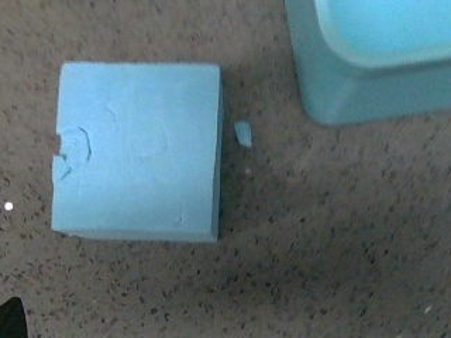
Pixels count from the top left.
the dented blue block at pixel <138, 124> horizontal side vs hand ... left
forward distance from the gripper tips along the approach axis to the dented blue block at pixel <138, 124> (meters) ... 0.110
